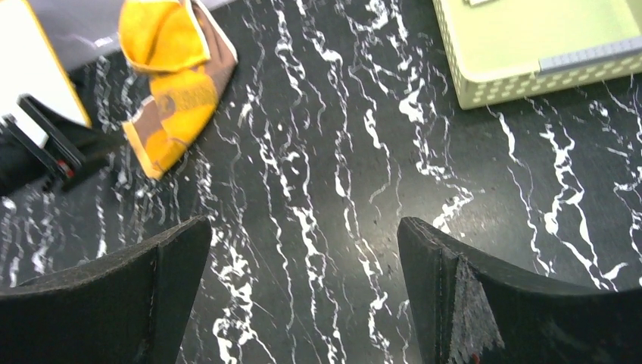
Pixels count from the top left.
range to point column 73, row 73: 60.7 cm
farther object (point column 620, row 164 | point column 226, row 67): point column 226, row 67
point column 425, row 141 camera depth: 38.6 cm
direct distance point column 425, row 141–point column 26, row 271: 63.3 cm
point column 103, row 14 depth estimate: 55.2 cm
